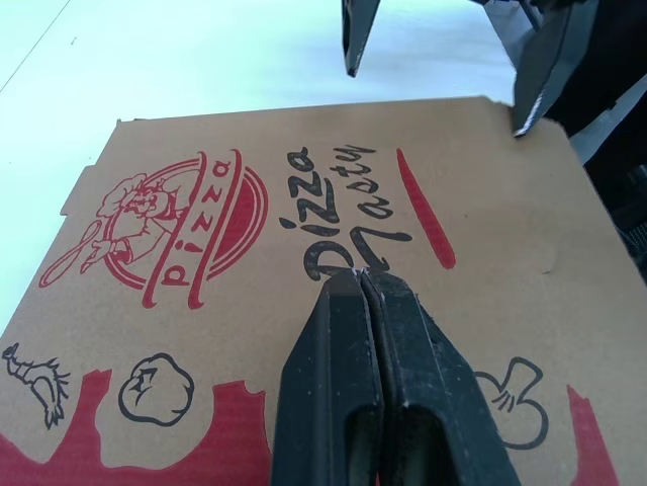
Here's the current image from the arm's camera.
Does the camera see point 217,465 from a shorter distance than point 387,131? Yes or no?
Yes
Please verify whether the lens is less than 8.2 centimeters from point 479,159. Yes or no?
No
Camera-wise, point 504,339 or point 219,250, which is closer?
Point 504,339
From point 217,465, how far is point 219,250?
About 6.4 centimeters
camera to point 23,471 distance pls
About 9.7 centimeters
In three-dimensional space, how far apart are point 562,433 and point 504,339?
About 2.3 centimeters
